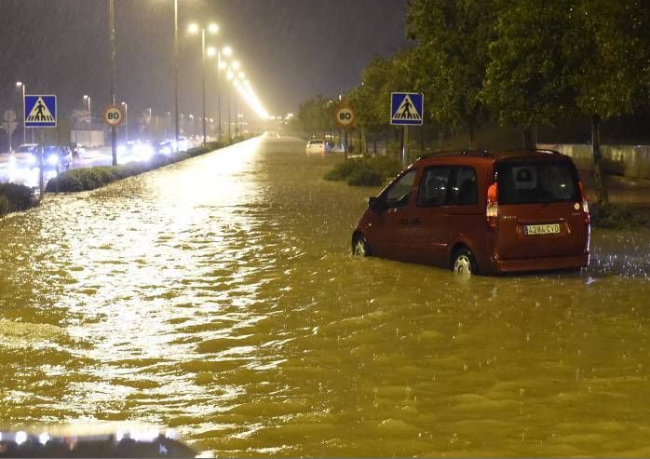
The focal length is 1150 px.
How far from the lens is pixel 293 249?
17.9 metres

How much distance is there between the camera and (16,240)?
19.7 metres

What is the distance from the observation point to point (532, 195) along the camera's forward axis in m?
13.7

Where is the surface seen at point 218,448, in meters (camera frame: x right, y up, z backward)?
(-0.64, -1.31, -6.86)

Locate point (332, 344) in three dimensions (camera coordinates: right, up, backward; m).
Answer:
(0.07, -1.02, -10.16)

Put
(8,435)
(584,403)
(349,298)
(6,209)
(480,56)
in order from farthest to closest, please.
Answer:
(480,56)
(6,209)
(349,298)
(584,403)
(8,435)

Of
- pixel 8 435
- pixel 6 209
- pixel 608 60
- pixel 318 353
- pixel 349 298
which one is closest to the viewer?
pixel 8 435

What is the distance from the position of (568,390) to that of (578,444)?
1.48 meters

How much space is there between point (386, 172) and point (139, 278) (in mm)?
28202

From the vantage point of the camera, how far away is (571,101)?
23.5 meters

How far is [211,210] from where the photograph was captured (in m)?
26.3

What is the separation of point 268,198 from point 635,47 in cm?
1353

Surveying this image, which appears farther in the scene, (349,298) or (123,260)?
(123,260)

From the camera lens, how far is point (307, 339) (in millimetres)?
10479

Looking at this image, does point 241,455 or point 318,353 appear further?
point 318,353

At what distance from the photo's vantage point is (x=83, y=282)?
46.7 ft

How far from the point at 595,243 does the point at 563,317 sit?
7382mm

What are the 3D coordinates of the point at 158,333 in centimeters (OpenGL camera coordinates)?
(-157, -98, -1082)

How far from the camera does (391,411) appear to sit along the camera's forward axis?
7779mm

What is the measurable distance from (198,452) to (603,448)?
2385 millimetres

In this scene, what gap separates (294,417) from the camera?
25.1ft

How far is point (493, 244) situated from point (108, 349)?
5.31 meters
